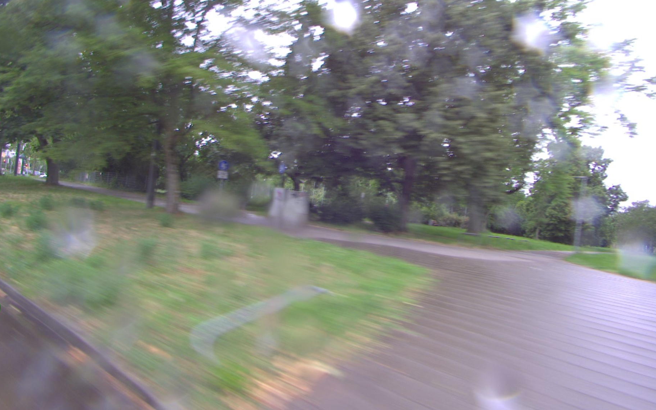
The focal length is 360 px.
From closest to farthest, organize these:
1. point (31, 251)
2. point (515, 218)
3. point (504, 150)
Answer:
point (31, 251) < point (504, 150) < point (515, 218)

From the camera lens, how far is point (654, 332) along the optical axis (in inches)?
185

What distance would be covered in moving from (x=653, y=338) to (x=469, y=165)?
7833 millimetres

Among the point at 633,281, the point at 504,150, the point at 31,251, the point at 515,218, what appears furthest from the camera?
the point at 515,218

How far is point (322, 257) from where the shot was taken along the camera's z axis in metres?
7.53

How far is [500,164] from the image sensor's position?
14.1 metres

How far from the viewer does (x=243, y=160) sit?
82.5 feet

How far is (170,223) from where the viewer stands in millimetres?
9280

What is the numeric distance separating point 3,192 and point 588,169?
6017 centimetres

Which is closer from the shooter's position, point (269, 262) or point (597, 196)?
point (269, 262)

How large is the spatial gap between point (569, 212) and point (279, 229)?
4854 centimetres

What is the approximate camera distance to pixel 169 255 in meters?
6.01

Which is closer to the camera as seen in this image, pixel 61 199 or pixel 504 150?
pixel 504 150

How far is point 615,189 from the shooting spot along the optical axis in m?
52.6

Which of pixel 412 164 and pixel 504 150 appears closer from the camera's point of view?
pixel 504 150

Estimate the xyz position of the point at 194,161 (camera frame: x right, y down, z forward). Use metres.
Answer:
(-10.61, -3.30, 28.59)

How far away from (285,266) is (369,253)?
2572mm

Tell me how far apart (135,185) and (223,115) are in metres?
24.1

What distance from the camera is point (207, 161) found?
2924 centimetres

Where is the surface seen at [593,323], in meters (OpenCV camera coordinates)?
(3.67, 1.58, 4.80)

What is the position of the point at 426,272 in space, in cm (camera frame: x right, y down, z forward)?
(198, 132, 709)

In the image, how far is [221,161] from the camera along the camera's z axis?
21.2 meters

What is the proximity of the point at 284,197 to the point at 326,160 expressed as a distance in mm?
2737
